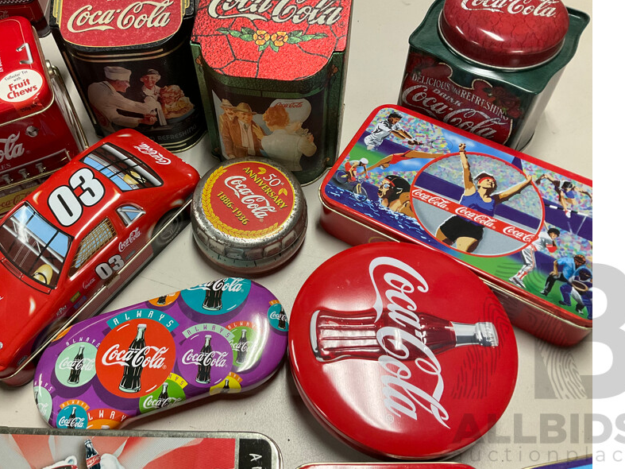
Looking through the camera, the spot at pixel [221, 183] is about 517 mm away.
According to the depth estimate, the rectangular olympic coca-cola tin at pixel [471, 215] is 492 mm from the camera.
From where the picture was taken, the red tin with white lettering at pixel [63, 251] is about 486 mm away.
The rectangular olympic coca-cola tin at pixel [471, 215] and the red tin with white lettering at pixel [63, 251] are 263 mm apart.
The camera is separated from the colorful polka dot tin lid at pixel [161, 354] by 469 mm.
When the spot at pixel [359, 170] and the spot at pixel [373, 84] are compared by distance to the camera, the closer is the spot at pixel [359, 170].
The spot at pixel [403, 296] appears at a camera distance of 452 mm.
